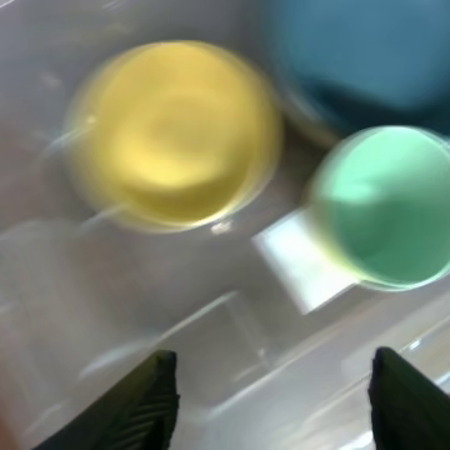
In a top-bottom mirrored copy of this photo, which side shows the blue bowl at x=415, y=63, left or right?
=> right
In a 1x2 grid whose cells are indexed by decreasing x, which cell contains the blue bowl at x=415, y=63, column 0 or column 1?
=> column 0
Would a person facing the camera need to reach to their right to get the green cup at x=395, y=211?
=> no
